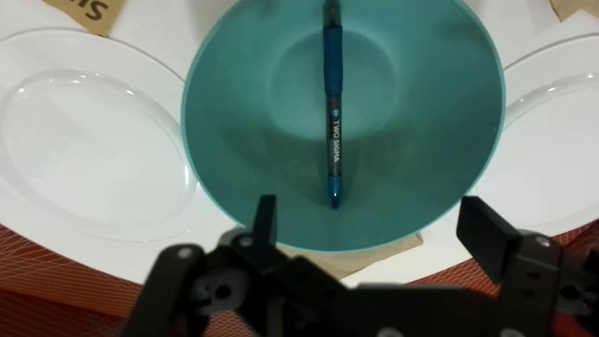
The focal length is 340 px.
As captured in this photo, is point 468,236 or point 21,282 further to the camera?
point 21,282

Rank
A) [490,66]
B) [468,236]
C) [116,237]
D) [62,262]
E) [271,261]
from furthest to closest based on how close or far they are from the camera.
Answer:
[62,262]
[116,237]
[490,66]
[468,236]
[271,261]

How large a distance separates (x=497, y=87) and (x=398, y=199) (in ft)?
0.297

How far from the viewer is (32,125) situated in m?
0.240

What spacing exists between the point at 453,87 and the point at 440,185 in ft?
0.197

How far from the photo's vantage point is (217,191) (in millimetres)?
202

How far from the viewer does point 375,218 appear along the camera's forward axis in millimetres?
231

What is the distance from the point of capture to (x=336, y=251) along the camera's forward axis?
8.60 inches

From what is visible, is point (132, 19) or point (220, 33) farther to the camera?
point (132, 19)

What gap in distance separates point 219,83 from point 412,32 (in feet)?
0.367

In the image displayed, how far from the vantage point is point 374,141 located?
0.803 feet

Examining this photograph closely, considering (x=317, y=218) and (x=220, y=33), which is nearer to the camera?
(x=220, y=33)

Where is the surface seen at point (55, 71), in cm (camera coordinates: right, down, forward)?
(-15.8, -6.3, 22.0)

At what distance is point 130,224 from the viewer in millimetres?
296

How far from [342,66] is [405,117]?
58 millimetres

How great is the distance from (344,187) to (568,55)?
170 mm

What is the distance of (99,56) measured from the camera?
0.706 feet

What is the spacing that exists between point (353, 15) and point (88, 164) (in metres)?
0.219

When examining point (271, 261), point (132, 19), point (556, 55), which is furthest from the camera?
point (556, 55)

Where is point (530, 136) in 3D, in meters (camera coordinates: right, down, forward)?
(0.171, -0.025, 0.258)

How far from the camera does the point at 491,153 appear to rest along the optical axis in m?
0.189

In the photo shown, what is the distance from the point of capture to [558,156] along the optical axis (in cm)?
26.9

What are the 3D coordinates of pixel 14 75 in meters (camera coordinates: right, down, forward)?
(-0.185, -0.061, 0.221)
